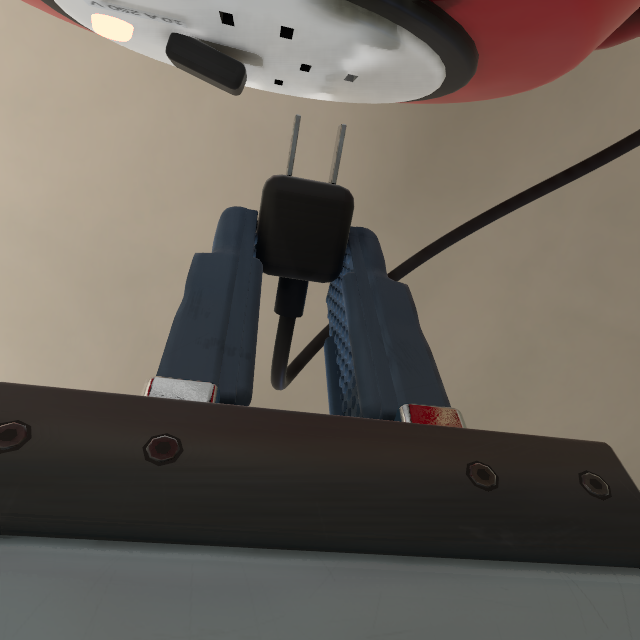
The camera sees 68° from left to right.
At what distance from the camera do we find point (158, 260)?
0.793 metres

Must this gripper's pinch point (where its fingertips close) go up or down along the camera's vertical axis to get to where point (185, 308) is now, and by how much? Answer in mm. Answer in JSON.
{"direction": "down", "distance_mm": 18}

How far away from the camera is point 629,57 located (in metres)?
0.790

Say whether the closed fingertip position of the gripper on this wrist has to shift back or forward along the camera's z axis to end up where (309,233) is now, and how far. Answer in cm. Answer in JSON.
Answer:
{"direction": "back", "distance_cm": 2.1}

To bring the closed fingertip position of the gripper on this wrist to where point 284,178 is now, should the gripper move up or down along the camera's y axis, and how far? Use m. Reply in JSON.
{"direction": "up", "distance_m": 0.018}

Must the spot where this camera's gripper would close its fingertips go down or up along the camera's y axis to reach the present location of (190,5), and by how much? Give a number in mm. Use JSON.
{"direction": "up", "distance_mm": 43}

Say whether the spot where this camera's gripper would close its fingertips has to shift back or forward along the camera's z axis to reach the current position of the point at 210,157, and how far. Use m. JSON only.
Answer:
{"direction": "forward", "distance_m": 0.606}

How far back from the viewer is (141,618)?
0.145ft

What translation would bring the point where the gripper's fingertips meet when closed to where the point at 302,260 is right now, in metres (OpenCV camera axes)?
(0.003, 0.004, -0.019)

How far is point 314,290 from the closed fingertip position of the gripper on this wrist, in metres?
0.687

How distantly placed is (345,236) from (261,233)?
2.3 cm

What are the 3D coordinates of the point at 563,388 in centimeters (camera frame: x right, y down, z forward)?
(48.7, 13.7, 95.4)

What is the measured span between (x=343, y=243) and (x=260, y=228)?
0.023 meters

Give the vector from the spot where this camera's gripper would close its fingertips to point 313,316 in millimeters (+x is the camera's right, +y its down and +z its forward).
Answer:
(-4, 14, 699)

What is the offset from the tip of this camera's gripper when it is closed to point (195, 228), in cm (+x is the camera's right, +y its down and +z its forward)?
(-19.7, -13.0, 63.3)

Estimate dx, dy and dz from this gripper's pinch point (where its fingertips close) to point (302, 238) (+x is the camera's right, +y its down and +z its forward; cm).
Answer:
(0.3, -0.2, -2.1)

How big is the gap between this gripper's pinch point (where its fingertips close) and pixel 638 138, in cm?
13.1

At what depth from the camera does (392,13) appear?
0.086 meters

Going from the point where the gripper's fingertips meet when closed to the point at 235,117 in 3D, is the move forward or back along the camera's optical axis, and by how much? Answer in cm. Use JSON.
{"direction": "forward", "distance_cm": 59.4}

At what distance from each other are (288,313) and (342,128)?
0.054 meters
